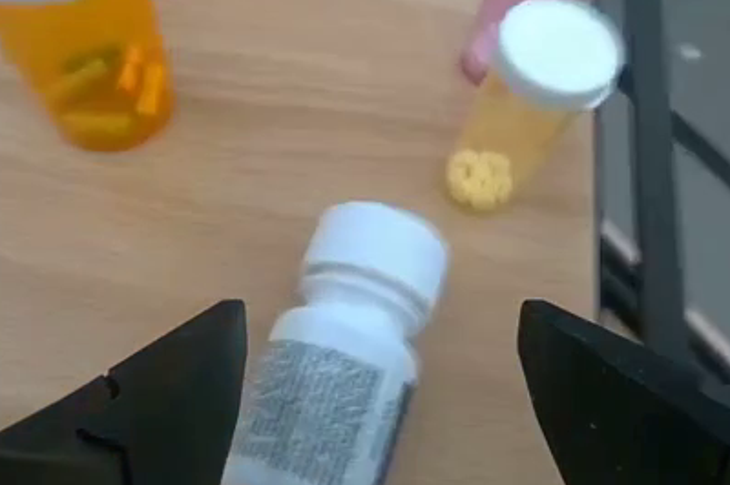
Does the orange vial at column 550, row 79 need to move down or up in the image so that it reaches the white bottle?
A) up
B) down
B
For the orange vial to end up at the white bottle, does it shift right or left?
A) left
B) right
A
